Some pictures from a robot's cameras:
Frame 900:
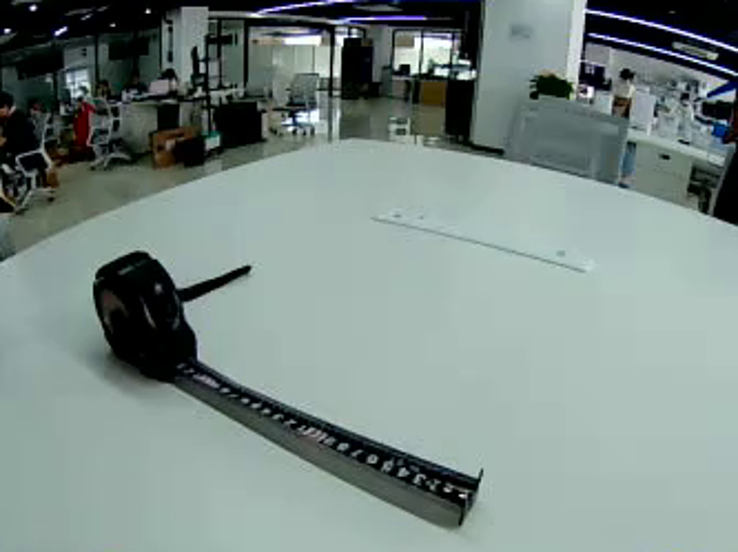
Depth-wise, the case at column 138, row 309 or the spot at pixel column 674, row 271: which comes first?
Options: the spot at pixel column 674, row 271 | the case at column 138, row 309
the case at column 138, row 309
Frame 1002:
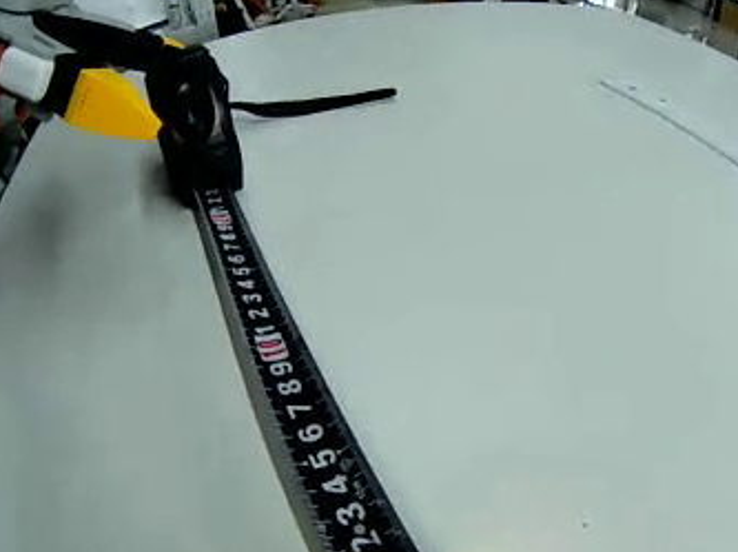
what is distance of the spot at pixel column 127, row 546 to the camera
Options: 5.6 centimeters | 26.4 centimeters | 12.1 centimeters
12.1 centimeters
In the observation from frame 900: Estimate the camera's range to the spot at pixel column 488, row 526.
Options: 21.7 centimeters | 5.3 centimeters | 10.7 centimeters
21.7 centimeters
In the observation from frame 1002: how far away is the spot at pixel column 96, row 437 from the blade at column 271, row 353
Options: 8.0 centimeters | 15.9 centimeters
8.0 centimeters
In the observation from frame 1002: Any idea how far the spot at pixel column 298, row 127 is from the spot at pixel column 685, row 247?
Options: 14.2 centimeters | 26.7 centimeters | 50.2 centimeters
26.7 centimeters
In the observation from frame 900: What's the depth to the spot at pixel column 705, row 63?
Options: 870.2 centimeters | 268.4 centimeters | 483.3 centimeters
483.3 centimeters
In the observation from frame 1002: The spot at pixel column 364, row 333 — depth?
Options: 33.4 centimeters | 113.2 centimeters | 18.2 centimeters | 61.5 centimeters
18.2 centimeters
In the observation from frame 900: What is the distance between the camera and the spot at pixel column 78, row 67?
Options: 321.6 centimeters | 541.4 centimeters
541.4 centimeters
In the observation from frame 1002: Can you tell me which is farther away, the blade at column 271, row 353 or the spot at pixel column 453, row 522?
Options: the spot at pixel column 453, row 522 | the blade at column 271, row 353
the blade at column 271, row 353
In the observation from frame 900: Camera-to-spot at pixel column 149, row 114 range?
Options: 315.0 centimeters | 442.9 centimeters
442.9 centimeters
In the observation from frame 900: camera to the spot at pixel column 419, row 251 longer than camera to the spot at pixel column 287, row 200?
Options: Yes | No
No
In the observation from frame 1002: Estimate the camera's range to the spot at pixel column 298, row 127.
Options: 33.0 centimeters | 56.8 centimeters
33.0 centimeters
